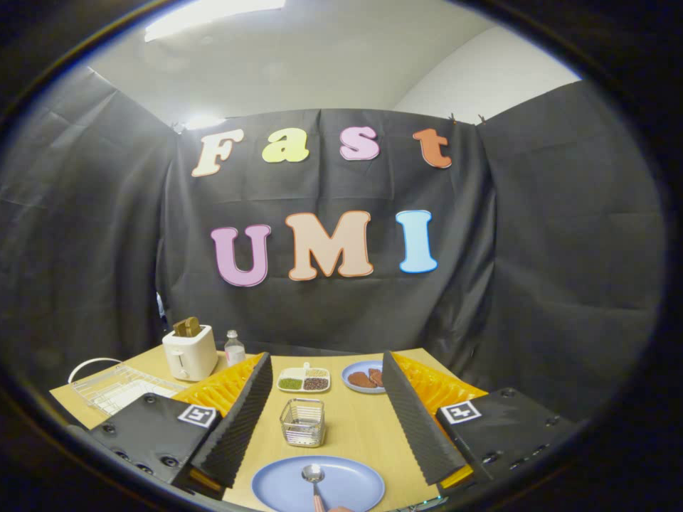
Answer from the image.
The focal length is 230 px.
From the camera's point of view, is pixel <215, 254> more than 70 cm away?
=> yes
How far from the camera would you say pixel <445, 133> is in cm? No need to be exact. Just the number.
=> 113
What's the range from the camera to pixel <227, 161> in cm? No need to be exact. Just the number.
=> 105
